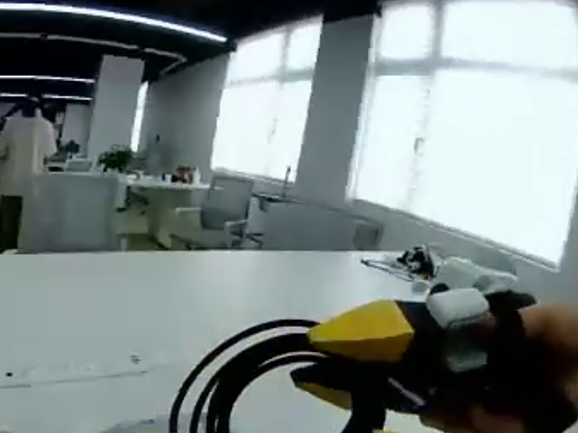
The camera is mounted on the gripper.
<question>From where the camera is, is the point at (35, 18) the more distant one compared to the white power strip at (67, 370)?</question>
<answer>yes</answer>
<question>What's the distance from my viewpoint to the point at (331, 227)?</question>
<answer>178 centimeters</answer>
<question>camera to the point at (422, 404) distance pls</question>
<answer>17 centimeters</answer>
<question>Along the viewing direction, how far away is the point at (325, 176)?</question>
<answer>312 centimeters</answer>
<question>From this vantage point, how far off is the point at (226, 73)?</question>
<answer>459 centimeters</answer>
